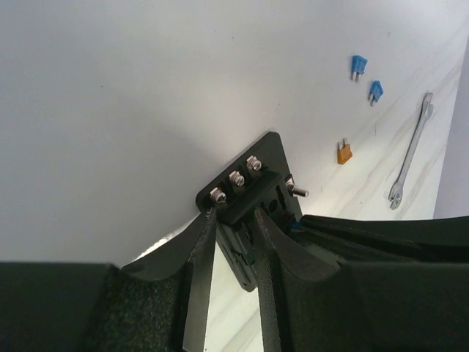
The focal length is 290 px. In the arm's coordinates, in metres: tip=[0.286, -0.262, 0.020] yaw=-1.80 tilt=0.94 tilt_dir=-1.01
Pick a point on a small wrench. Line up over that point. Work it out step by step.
Small wrench: pixel (396, 192)
Where the gripper would land: (214, 208)
Offset right in the picture ≈ 0.305 m
Offset up in the picture ≈ -0.060 m (measured in the arm's xy plane; from this camera angle, the point appears above the landing spot)
Picture right, in the arm's axes = (cos(yaw), sin(yaw)) = (cos(-1.80), sin(-1.80)) = (-0.227, -0.974)
Picture up, in the arm's axes = (-sin(yaw), cos(yaw)) = (0.974, -0.227)
Move = offset right × picture right + offset up × picture up = 0.305 × (-0.227, -0.974) + (-0.060) × (0.974, -0.227) = (-0.128, -0.283) m
Target = tip + move = (0.286, -0.262) + (-0.128, -0.283) = (0.158, -0.545) m
Length of the move = √((-0.128)² + (-0.283)²) = 0.311 m
Lined up already (within 0.02 m)? 0.311 ≥ 0.02, so no
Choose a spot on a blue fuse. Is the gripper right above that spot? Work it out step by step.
Blue fuse: pixel (359, 62)
Where the gripper would land: (214, 208)
Offset right in the picture ≈ 0.163 m
Offset up in the picture ≈ 0.086 m
Picture right, in the arm's axes = (cos(yaw), sin(yaw)) = (cos(-1.80), sin(-1.80)) = (-0.227, -0.974)
Picture up, in the arm's axes = (-sin(yaw), cos(yaw)) = (0.974, -0.227)
Move = offset right × picture right + offset up × picture up = 0.163 × (-0.227, -0.974) + 0.086 × (0.974, -0.227) = (0.047, -0.178) m
Target = tip + move = (0.286, -0.262) + (0.047, -0.178) = (0.333, -0.440) m
Length of the move = √(0.047² + (-0.178)²) = 0.184 m
Lined up (within 0.02 m)? 0.184 ≥ 0.02, so no
